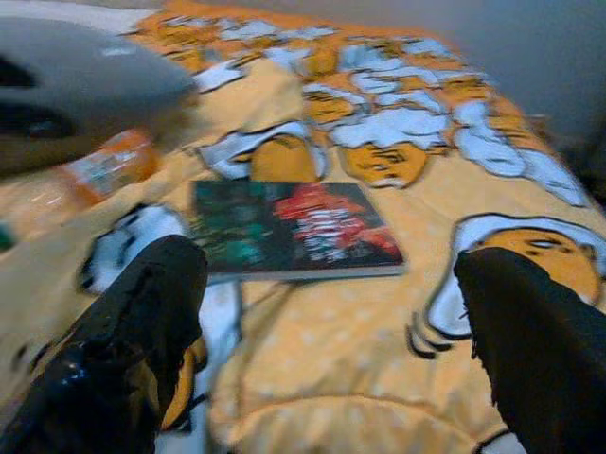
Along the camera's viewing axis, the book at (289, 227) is 0.384 m out.
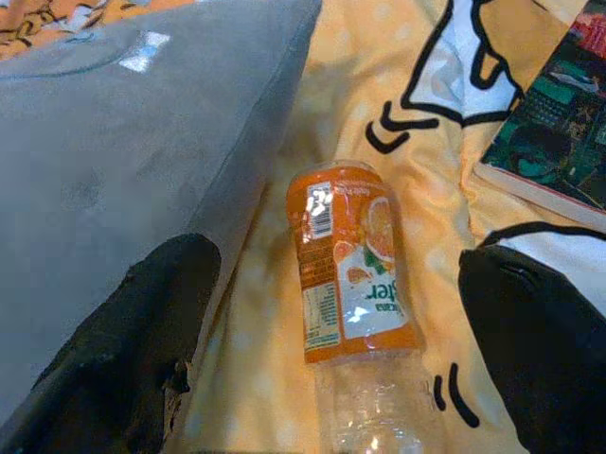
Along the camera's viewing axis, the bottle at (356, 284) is 0.181 m out.
